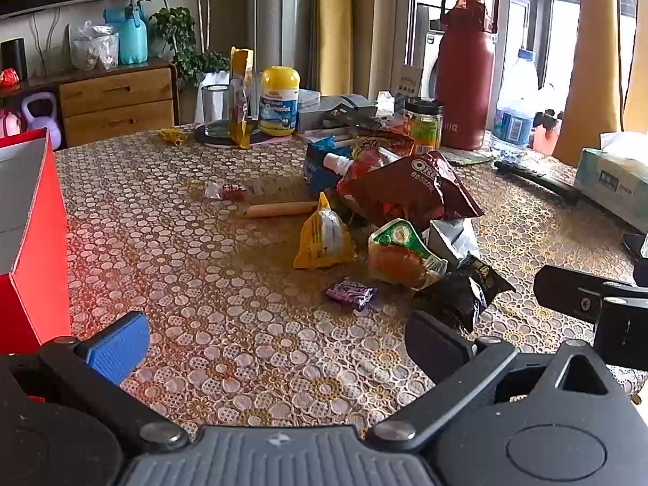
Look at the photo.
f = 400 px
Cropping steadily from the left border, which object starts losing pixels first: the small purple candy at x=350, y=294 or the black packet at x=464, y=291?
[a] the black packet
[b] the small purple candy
b
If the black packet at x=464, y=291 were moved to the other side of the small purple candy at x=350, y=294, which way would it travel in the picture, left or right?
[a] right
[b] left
b
